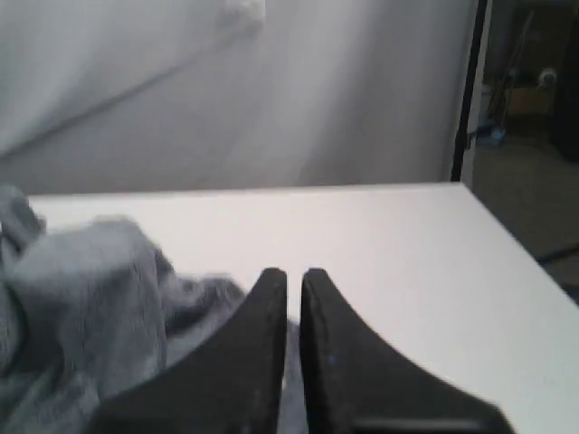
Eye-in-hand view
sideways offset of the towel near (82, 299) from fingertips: Left by 16.4 centimetres
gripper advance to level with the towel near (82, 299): 21.0 centimetres
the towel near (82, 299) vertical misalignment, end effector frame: Down by 12.7 centimetres
